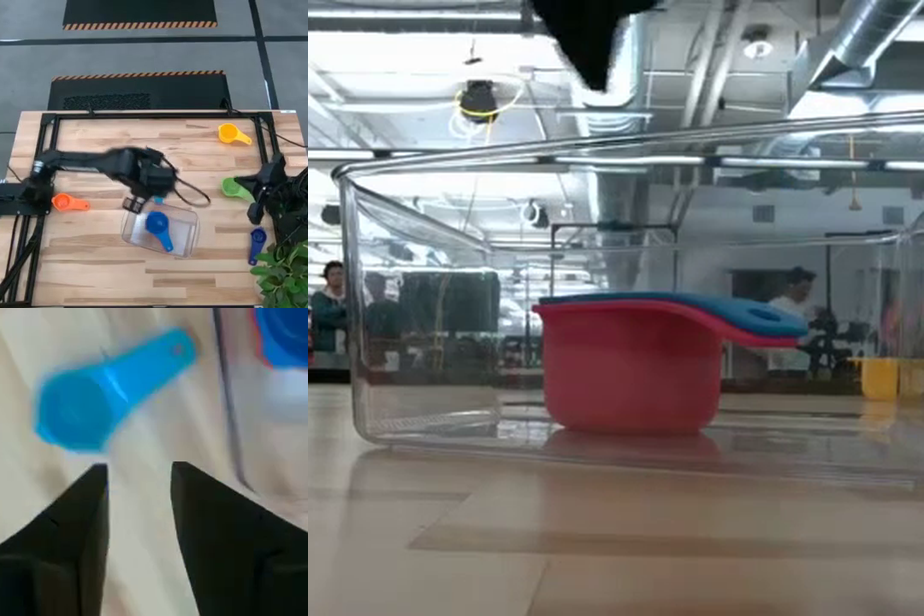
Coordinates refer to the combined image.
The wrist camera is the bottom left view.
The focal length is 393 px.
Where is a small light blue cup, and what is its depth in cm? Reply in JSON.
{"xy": [99, 399], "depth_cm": 31.1}
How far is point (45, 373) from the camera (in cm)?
34.8
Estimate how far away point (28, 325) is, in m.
0.34
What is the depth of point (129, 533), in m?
0.36
